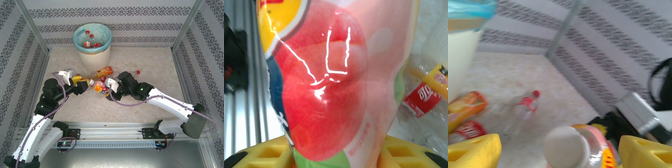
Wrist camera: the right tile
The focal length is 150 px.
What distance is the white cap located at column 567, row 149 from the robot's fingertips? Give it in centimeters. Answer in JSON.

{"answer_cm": 1.0}

